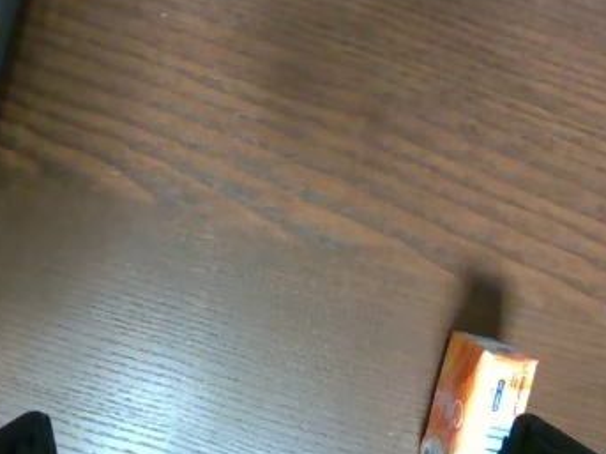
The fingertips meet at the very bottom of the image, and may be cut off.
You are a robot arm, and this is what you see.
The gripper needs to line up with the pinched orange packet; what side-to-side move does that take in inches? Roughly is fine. 4 to the right
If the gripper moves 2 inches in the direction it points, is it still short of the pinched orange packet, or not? yes
